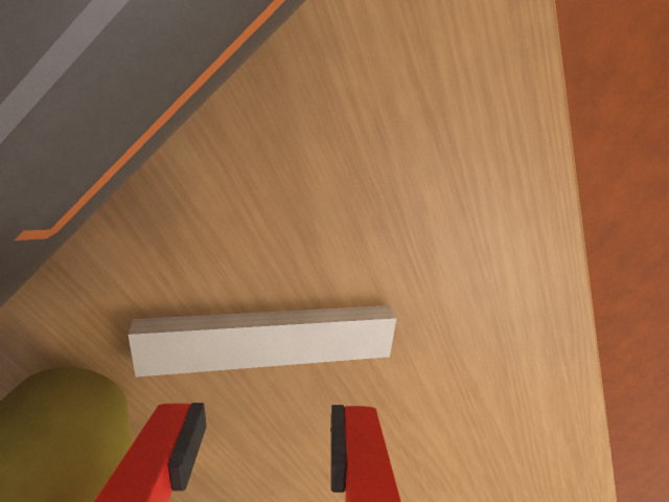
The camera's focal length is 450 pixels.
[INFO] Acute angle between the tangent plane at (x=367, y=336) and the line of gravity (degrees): 90
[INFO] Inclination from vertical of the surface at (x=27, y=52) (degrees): 62
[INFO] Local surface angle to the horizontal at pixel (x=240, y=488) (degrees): 0
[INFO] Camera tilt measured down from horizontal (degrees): 59
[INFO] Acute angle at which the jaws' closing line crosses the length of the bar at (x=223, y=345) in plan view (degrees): 3
